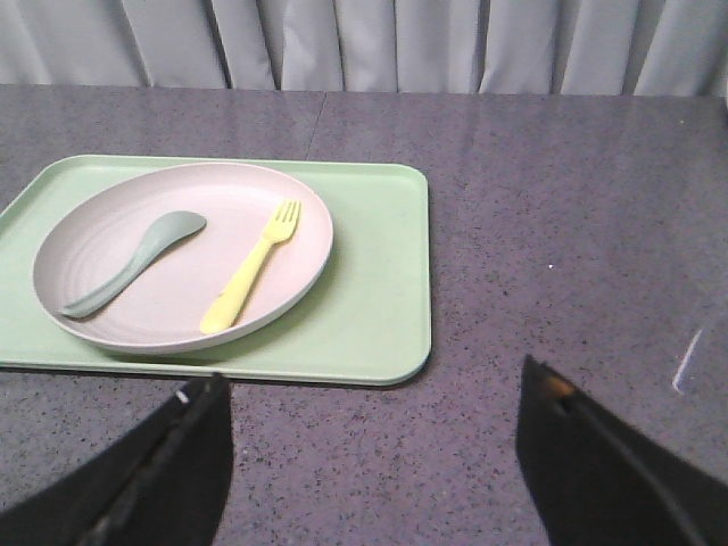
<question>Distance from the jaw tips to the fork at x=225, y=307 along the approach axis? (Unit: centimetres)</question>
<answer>Close to 28.1 centimetres.</answer>
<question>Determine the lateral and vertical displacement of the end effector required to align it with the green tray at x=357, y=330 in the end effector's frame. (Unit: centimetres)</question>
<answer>Move the gripper 0.7 centimetres left and 11.7 centimetres down.</answer>
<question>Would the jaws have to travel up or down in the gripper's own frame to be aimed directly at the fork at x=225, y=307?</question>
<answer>For pointing at the fork at x=225, y=307, the required vertical shift in the gripper's frame is down.</answer>
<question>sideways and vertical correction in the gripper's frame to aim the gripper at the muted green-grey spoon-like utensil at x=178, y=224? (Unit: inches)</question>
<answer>It's 6.2 inches left and 2.6 inches down.</answer>
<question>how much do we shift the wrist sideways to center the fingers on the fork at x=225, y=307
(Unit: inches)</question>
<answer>Roughly 4.2 inches left for the fork at x=225, y=307.</answer>
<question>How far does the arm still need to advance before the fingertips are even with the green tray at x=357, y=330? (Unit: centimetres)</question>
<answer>I'd say 25.9 centimetres.</answer>
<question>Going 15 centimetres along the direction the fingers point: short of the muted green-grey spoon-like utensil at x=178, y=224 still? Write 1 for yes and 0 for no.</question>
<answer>1</answer>
